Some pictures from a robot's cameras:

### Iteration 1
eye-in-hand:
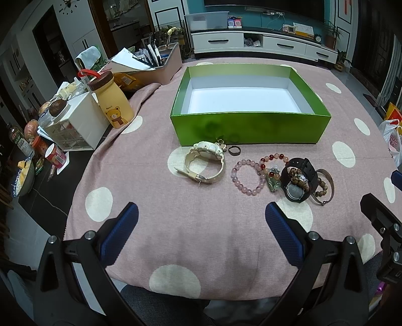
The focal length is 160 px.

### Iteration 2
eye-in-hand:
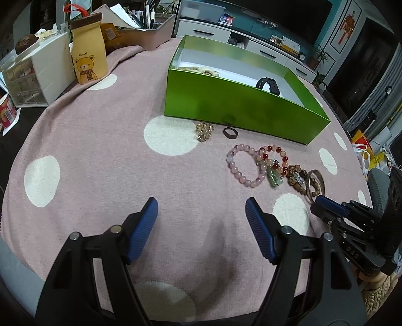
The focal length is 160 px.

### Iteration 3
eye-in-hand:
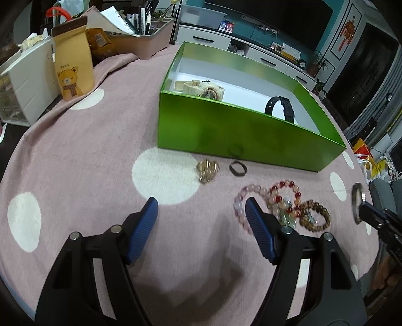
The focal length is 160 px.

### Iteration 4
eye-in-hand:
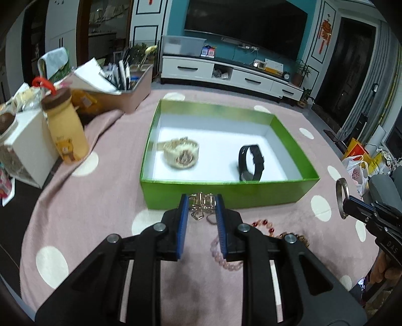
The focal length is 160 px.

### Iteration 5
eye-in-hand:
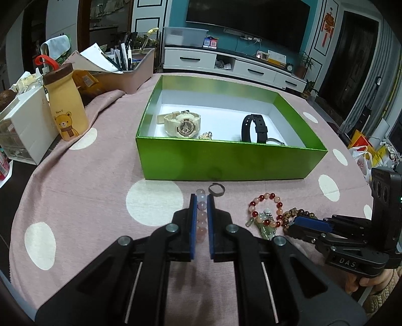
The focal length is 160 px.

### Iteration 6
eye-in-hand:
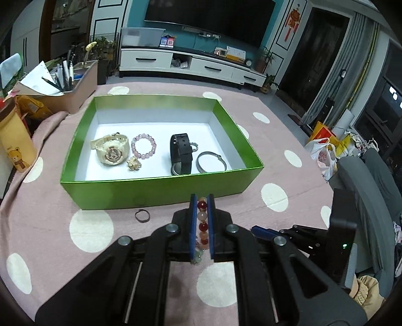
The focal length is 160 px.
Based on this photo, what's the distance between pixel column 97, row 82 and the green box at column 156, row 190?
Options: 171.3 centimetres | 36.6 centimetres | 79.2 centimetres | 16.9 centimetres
171.3 centimetres
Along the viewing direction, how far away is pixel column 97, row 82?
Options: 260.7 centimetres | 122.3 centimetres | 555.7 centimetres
122.3 centimetres
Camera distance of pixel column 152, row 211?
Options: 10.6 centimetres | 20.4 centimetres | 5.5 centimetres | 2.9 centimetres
20.4 centimetres
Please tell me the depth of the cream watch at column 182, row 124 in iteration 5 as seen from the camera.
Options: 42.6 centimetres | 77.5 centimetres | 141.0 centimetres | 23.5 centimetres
23.5 centimetres
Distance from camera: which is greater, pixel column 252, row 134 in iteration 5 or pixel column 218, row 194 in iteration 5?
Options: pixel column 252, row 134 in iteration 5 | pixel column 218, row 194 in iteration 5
pixel column 252, row 134 in iteration 5
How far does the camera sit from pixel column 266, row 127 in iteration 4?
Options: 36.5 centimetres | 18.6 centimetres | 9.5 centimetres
36.5 centimetres
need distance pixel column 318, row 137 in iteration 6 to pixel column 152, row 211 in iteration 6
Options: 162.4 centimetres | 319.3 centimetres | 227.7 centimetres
162.4 centimetres
